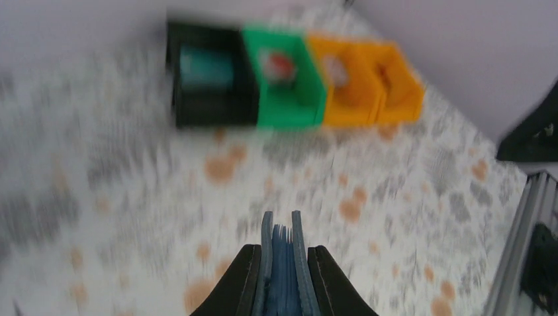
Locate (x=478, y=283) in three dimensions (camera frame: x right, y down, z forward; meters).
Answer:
(0.345, 0.216, 0.489)

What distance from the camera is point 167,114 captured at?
438 mm

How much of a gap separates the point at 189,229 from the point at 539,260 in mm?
654

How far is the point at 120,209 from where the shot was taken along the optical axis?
0.35 meters

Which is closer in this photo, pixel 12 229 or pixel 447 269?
pixel 12 229

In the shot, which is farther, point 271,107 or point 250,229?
point 271,107

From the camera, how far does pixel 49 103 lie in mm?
383

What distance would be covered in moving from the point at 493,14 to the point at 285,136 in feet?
1.99

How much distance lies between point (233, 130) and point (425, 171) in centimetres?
40.1

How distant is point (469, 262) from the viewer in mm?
505

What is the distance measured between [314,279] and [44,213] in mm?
373

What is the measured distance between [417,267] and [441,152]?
292mm

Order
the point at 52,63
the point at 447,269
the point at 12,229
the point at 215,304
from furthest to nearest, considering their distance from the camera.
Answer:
the point at 447,269
the point at 52,63
the point at 12,229
the point at 215,304

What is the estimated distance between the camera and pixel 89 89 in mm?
414

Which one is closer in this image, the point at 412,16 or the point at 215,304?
the point at 215,304

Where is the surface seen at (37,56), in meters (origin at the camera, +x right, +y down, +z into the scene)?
(-0.329, -0.138, 0.386)

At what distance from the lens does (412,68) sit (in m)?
0.81

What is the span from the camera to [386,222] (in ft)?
1.59

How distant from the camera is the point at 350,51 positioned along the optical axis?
1.912 ft

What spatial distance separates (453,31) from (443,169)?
389mm

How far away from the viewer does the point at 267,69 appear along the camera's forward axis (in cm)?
51.1

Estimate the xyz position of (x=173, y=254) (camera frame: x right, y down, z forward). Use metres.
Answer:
(-0.127, 0.117, 0.345)

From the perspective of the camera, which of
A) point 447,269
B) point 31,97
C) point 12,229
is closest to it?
point 12,229
